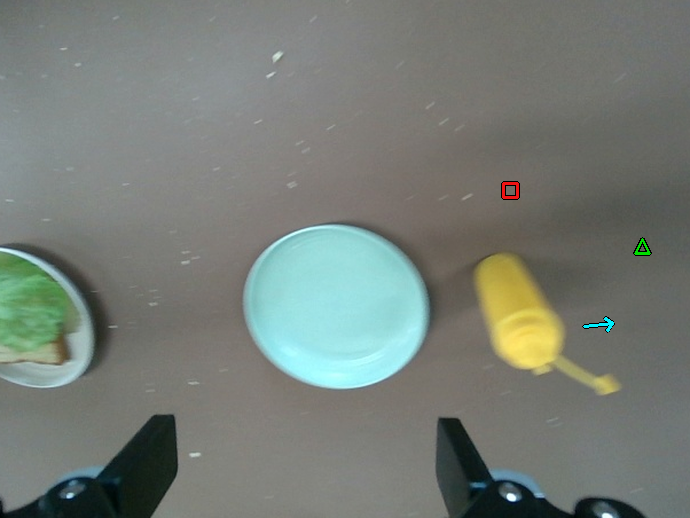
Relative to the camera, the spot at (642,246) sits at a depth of 44 cm.
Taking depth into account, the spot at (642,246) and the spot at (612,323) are 9 cm apart.
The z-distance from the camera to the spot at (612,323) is 47 cm.
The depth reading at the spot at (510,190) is 44 cm.
